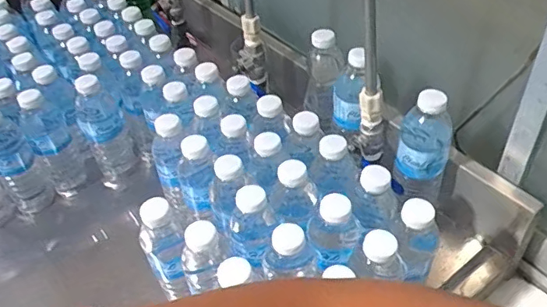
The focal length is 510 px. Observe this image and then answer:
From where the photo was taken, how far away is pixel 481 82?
66.0 cm

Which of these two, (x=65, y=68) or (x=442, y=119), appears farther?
(x=65, y=68)

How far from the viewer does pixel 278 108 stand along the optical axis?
2.138 feet

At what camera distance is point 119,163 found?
32.19 inches

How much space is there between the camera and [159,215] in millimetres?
525

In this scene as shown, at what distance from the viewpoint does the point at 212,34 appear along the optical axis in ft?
3.705

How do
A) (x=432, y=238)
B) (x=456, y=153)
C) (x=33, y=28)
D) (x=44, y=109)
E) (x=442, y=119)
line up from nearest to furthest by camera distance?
(x=432, y=238) < (x=442, y=119) < (x=456, y=153) < (x=44, y=109) < (x=33, y=28)

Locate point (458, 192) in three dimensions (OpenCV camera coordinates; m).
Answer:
(0.244, 0.052, 0.668)

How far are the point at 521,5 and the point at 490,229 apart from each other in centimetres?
28.5

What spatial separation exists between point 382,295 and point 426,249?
226 mm

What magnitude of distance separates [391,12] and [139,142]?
543 millimetres

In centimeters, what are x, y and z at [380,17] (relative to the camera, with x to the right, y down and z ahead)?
(21.0, -26.7, 99.5)

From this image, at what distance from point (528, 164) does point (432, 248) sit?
184mm

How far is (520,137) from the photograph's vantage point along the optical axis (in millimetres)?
603

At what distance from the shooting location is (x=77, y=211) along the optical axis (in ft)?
2.595

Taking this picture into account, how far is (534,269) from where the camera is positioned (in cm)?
65.3

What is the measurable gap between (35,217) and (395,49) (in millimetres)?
743

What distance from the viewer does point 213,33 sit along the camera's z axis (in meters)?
1.127

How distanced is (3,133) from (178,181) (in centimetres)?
27.9

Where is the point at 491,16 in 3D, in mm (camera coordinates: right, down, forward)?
(263, -165, 611)

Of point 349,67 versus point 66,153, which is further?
point 66,153

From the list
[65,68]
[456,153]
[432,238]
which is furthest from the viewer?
[65,68]

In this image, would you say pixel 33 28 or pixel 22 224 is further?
pixel 33 28
